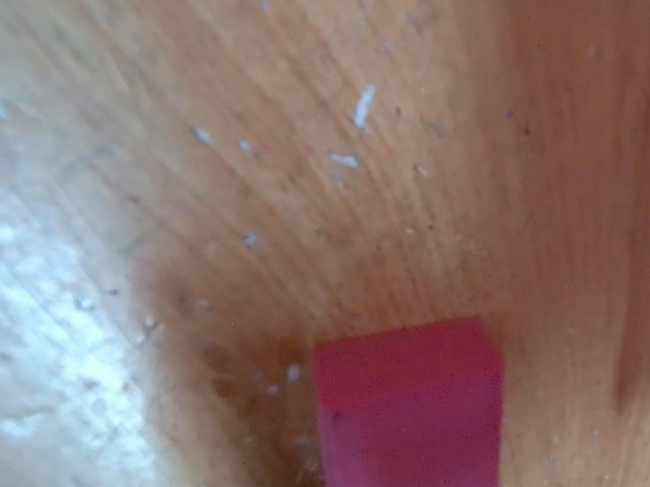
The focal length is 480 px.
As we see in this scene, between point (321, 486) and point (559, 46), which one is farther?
point (321, 486)

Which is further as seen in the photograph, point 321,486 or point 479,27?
point 321,486

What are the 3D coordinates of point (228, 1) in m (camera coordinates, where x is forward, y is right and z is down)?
(0.062, -0.010, -0.026)

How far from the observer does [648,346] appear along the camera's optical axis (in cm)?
8.9

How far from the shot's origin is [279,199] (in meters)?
0.071

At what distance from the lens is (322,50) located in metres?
0.064

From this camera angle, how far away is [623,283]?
82mm

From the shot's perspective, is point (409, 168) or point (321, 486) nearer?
point (409, 168)

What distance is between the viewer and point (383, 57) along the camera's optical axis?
6.4 cm

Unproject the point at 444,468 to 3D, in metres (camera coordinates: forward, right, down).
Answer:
(0.076, 0.020, 0.035)

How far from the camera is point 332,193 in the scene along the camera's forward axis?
71mm

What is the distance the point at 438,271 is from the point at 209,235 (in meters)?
0.034

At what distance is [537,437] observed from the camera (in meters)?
0.095

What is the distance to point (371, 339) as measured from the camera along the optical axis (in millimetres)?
79

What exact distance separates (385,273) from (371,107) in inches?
0.94

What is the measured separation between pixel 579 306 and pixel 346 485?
51mm

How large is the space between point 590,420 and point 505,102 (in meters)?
0.071

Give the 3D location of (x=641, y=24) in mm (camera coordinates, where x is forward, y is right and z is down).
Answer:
(64, 47, -32)

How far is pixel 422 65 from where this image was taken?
65 mm

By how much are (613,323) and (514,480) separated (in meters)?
0.041

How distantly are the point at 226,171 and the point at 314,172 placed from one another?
0.011m
